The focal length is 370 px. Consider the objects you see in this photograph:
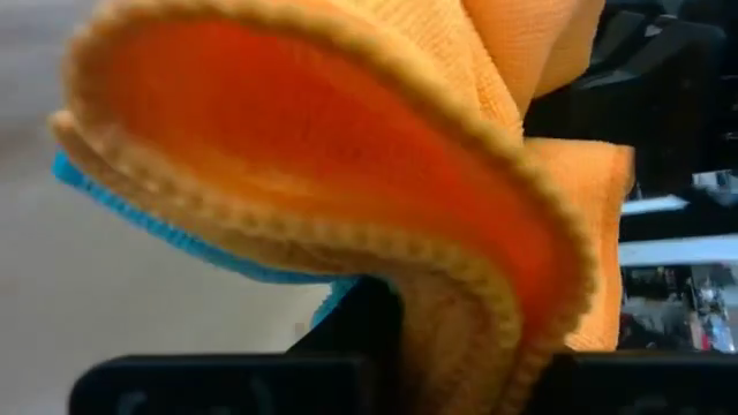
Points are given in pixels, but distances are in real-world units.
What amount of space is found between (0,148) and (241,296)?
116mm

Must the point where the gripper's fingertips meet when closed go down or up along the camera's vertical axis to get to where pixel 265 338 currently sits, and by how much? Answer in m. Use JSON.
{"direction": "down", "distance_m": 0.053}

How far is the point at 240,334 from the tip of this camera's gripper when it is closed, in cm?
12.9

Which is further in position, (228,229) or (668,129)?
(668,129)

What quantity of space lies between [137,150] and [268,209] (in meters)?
0.022

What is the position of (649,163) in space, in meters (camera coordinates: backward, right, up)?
(-0.145, 0.109, 0.019)

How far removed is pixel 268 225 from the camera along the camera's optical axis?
0.201ft

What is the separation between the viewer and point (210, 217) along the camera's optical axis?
0.199 ft

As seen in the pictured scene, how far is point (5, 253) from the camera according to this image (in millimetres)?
134

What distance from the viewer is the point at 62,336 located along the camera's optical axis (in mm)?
143

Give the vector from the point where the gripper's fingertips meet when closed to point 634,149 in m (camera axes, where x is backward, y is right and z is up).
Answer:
(-0.037, 0.094, 0.043)

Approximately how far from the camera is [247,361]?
0.115ft

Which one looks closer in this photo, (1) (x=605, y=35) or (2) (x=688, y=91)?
(2) (x=688, y=91)

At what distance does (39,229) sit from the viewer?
142mm

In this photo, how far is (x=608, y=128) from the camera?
14.5cm

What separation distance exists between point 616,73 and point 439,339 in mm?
131

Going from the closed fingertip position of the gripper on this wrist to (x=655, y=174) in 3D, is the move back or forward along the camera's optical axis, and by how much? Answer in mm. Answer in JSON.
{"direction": "forward", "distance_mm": 36}

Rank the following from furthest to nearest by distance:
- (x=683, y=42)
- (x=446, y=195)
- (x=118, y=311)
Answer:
(x=118, y=311) → (x=683, y=42) → (x=446, y=195)

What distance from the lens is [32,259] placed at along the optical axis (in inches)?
5.49

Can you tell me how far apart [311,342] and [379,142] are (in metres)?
0.035

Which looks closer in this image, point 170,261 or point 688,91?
point 688,91

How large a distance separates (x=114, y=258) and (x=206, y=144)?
0.435ft

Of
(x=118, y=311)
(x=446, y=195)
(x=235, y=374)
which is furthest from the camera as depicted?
(x=118, y=311)

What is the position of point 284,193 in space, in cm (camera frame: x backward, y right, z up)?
(-6.4, -1.5, 0.3)

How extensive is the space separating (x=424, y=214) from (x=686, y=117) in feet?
0.401

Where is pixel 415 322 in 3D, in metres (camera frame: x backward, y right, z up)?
(-0.067, 0.008, -0.020)

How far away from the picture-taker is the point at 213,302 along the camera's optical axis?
19.0cm
